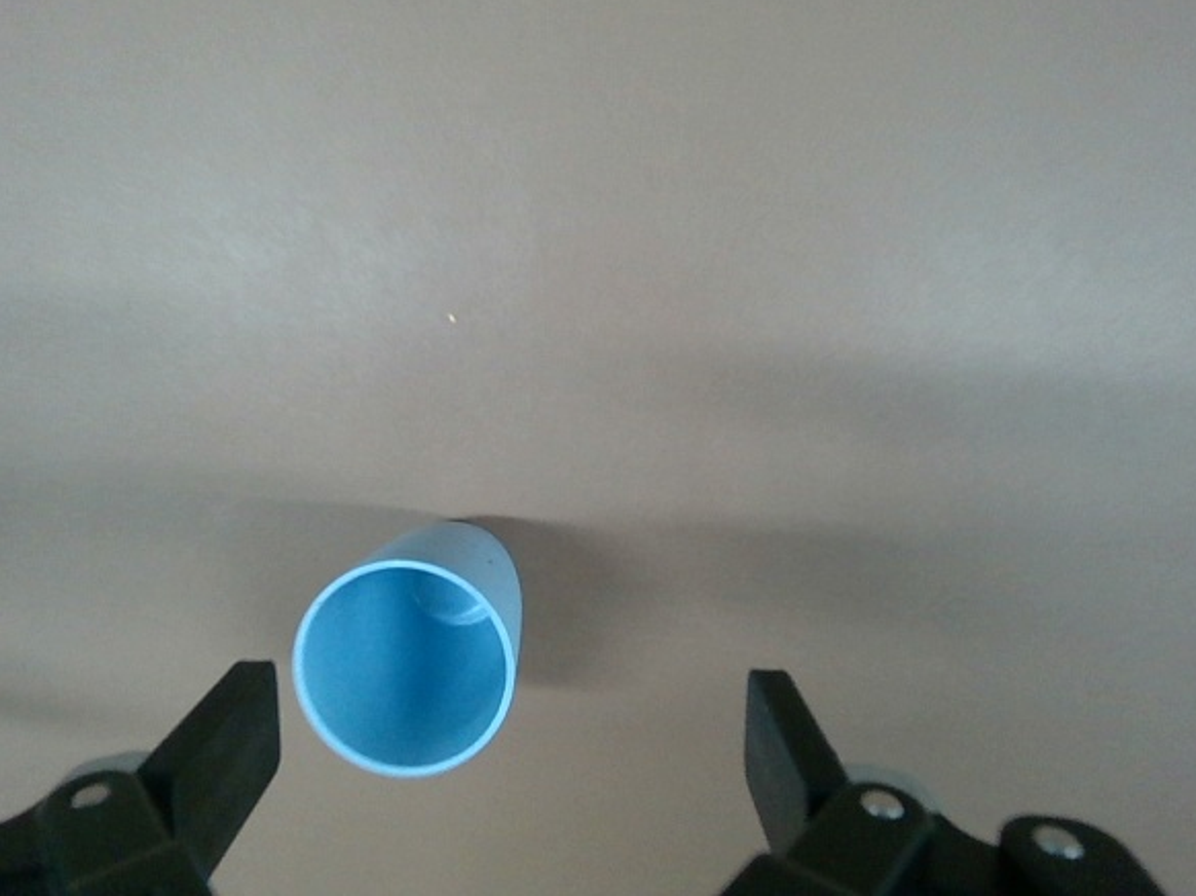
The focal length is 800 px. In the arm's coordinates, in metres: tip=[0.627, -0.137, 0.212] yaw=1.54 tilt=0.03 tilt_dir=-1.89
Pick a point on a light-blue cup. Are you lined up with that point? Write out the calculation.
Light-blue cup: pixel (407, 644)
Going straight down, the gripper lands at: (555, 508)
Gap right in the image ~ -0.066 m
Gap up in the image ~ -0.057 m
Image right, in the arm's axes = (cos(yaw), sin(yaw)) = (cos(1.54), sin(1.54)) = (0.031, 1.000)
Image up, in the arm's axes = (-sin(yaw), cos(yaw)) = (-1.000, 0.031)
Move = gap right * image right + gap up * image up = -0.066 * (0.031, 1.000) + (-0.057) * (-1.000, 0.031) = (0.055, -0.068) m
New position = tip + move = (0.627, -0.137) + (0.055, -0.068) = (0.682, -0.205) m
Distance to move = sqrt(0.055**2 + (-0.068)**2) = 0.087 m
Lined up (within 0.02 m)? 0.087 >= 0.02, so no
